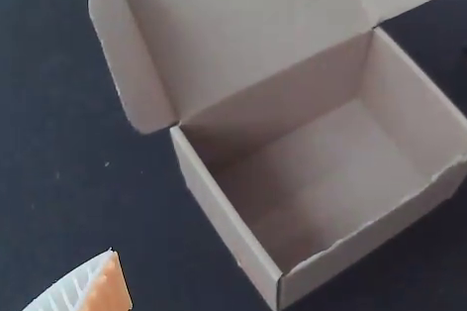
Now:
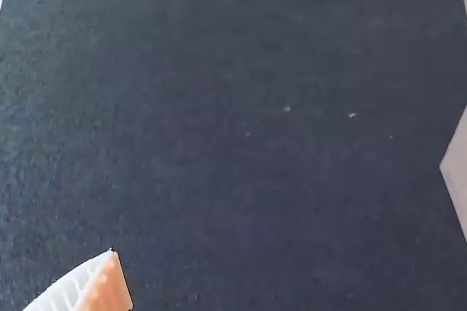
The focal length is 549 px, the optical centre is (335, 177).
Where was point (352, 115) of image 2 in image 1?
[108, 165]
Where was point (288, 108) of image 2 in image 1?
[59, 176]
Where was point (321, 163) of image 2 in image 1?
[91, 215]
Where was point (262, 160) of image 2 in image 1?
[49, 227]
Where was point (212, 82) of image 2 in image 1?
[2, 174]
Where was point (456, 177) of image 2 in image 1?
[196, 193]
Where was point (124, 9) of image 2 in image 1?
out of view
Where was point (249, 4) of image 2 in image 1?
[18, 95]
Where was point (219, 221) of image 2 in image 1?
[31, 287]
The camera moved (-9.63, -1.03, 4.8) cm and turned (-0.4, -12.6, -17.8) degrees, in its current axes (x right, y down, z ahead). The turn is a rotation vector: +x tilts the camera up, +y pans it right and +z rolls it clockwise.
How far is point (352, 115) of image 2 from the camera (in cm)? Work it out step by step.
Match in image 1: (108, 165)
Lens distortion: too large to triangulate
Depth by eye ≈ 41.1 cm
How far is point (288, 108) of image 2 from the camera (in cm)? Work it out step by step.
Match in image 1: (59, 176)
Lens distortion: too large to triangulate
Depth by eye ≈ 41.0 cm
